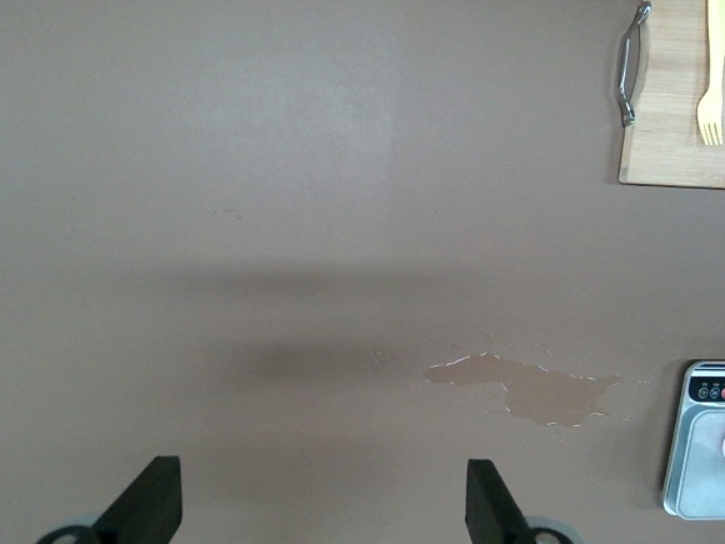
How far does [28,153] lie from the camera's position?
0.47m

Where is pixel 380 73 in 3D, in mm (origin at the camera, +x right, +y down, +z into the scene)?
(18, -198, 489)

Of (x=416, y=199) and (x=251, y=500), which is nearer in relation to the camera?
(x=416, y=199)

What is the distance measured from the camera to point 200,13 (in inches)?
18.22

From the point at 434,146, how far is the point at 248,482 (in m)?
0.43

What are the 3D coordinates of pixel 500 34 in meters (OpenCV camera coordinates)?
(0.139, -0.239, 0.494)

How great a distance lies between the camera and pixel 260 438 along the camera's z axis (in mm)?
546

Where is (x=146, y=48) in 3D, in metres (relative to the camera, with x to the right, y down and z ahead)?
(-0.206, -0.214, 0.464)

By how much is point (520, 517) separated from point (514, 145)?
0.46m

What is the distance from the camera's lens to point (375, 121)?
0.50 metres

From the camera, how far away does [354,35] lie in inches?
18.91

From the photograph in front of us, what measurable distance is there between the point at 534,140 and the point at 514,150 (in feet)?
0.08

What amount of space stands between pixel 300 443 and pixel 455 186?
1.101 feet

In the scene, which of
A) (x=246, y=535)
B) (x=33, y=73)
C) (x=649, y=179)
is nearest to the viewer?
(x=33, y=73)

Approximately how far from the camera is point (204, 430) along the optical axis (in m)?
0.54

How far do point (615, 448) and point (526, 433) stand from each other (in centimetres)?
11.9

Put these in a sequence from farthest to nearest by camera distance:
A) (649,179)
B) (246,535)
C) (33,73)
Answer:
(246,535) > (649,179) > (33,73)

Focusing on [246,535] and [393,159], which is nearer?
[393,159]

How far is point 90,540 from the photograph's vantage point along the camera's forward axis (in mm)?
101

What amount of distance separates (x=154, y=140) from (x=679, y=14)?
546 millimetres

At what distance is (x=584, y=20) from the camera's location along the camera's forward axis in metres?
0.50

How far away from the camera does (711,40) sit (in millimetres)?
506

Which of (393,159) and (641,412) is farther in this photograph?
(641,412)
